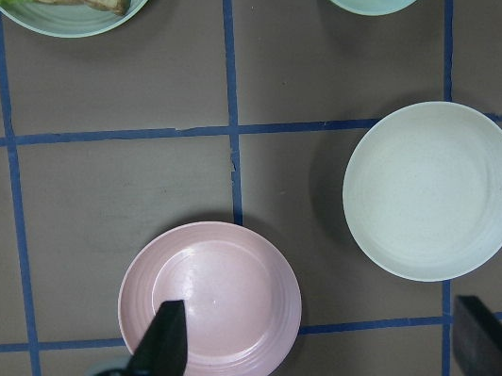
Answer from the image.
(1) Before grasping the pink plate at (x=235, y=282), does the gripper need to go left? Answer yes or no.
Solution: Yes.
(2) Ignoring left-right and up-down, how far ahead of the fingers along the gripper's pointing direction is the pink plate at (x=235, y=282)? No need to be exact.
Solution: Approximately 34 cm.
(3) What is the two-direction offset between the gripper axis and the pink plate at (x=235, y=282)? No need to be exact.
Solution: 7 cm left and 13 cm down.
